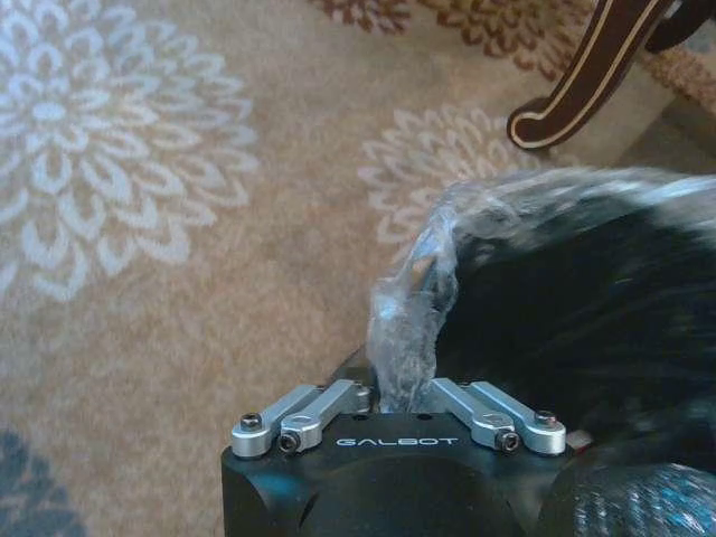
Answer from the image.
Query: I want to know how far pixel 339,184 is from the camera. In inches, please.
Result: 22 in
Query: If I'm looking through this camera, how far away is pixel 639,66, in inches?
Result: 41 in
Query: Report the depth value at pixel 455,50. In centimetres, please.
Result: 81 cm
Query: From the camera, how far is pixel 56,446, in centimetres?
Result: 33 cm
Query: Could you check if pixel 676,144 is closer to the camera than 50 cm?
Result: no
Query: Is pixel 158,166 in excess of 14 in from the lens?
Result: yes
